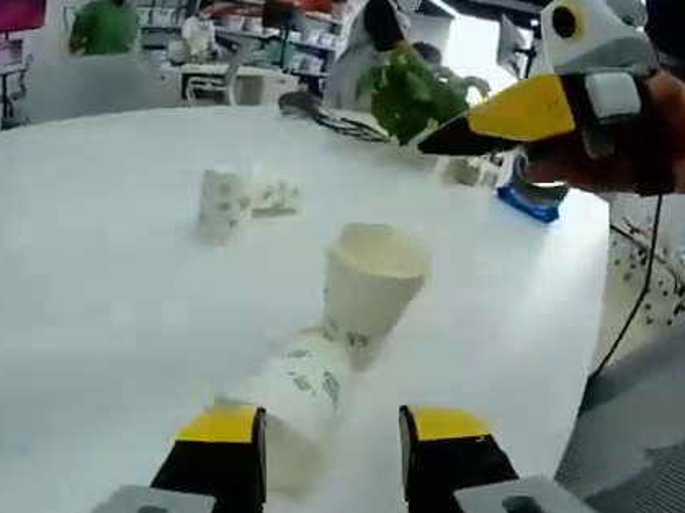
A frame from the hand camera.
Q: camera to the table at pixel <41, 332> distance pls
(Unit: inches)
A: Its depth is about 7.9 inches.
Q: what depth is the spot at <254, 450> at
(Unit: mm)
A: Roughly 79 millimetres from the viewpoint.
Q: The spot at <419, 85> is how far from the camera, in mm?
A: Looks like 728 millimetres.
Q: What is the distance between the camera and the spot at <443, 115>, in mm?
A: Looks like 771 millimetres.
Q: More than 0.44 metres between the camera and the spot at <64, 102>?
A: Yes
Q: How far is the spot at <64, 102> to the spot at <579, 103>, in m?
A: 1.114 metres
